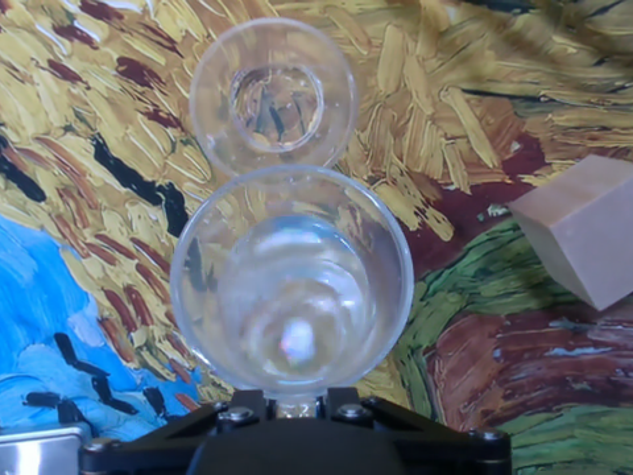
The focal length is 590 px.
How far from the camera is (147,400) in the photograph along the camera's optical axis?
0.390 meters

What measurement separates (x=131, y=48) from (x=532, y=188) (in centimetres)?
25.6

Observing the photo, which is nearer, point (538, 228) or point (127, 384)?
point (538, 228)

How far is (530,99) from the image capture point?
0.362 m

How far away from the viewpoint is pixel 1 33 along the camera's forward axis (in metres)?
0.335

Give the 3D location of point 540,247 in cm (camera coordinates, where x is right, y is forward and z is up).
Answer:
(13.7, 36.8, -0.6)

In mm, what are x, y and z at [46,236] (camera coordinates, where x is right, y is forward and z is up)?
(-165, 364, 0)

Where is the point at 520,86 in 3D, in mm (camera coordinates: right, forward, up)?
(122, 360, 91)

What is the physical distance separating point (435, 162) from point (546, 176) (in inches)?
2.77

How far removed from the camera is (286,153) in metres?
0.357

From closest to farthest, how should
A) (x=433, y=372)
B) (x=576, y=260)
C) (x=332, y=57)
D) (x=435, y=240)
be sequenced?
(x=576, y=260)
(x=332, y=57)
(x=435, y=240)
(x=433, y=372)

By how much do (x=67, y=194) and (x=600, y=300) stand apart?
313 millimetres

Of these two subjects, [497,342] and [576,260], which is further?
[497,342]

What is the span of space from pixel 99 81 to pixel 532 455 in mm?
376

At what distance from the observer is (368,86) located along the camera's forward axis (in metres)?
0.355

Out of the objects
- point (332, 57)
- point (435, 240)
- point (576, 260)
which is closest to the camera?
point (576, 260)

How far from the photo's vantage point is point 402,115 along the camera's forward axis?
360 millimetres

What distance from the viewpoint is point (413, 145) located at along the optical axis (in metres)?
0.365

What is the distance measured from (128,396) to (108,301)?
65 mm

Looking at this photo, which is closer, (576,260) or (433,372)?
(576,260)

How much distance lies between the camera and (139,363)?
1.263ft

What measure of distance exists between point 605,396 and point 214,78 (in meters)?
0.334

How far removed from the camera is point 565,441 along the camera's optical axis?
0.421 m
